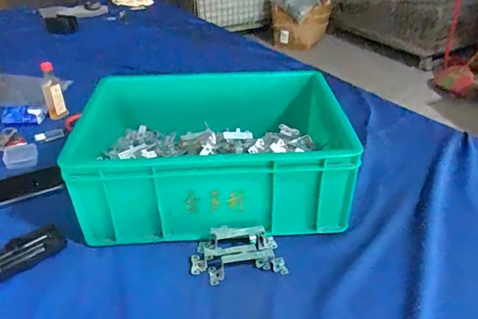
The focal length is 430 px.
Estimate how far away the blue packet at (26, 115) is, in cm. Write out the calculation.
Edges: (1, 116), (46, 114)
True size ≈ 9.9 cm
Size in pixels = sqrt((46 - 1)^2 + (116 - 114)^2) = 45 px
Distance = focal length * true size / size in pixels = 430 * 9.9 / 45 = 94.6 cm
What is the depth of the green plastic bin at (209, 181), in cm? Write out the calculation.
Edges: (57, 164), (363, 146)
True size ≈ 50.8 cm
Size in pixels = sqrt((363 - 57)^2 + (164 - 146)^2) = 307 px
Distance = focal length * true size / size in pixels = 430 * 50.8 / 307 = 71.2 cm
